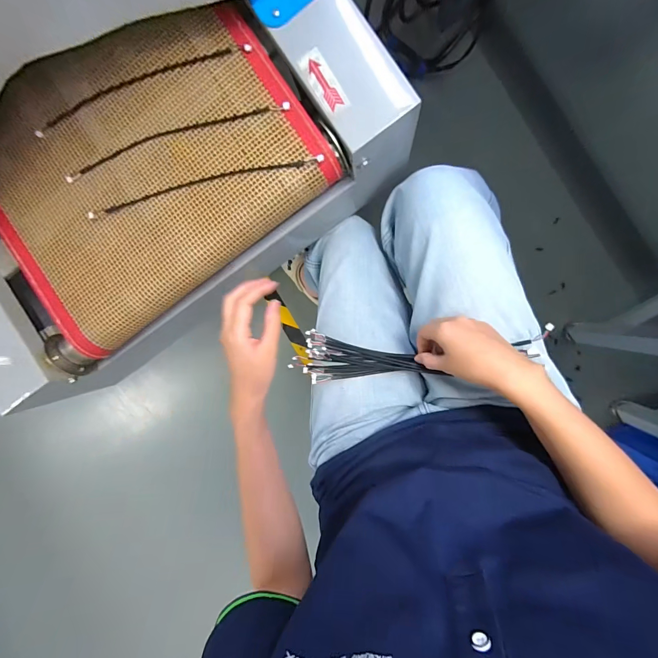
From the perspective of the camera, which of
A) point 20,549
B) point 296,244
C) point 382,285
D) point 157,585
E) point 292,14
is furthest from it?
point 157,585

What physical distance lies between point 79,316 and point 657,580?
1.839 ft

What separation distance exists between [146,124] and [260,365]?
1.040 feet

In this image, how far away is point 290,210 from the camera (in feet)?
1.300

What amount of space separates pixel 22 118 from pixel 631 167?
1231mm

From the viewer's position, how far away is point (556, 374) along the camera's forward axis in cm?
39.3

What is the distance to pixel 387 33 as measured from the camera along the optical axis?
90.7 cm

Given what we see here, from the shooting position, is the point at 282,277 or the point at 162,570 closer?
the point at 282,277

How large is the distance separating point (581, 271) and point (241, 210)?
87.9 centimetres

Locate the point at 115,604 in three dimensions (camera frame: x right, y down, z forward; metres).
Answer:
(-1.013, 1.309, 1.574)

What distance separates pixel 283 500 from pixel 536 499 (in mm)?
246

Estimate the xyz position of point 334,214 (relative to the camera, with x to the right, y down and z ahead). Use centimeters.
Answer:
(0.9, -18.9, 54.7)

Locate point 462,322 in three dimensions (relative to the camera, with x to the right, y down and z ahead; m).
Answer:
(0.142, -0.007, 0.353)

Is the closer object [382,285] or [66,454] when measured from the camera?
[382,285]

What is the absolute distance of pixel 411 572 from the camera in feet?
0.836

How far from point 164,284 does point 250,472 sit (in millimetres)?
243

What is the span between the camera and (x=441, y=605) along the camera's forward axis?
0.225m

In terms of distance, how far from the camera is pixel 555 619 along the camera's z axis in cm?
19.8

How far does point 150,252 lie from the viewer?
39.7 cm

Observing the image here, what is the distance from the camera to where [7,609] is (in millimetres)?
1327

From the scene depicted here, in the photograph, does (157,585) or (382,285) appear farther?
(157,585)

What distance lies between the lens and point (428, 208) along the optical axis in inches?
16.22

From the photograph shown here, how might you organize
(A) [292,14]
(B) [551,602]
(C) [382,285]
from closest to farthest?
(B) [551,602], (A) [292,14], (C) [382,285]
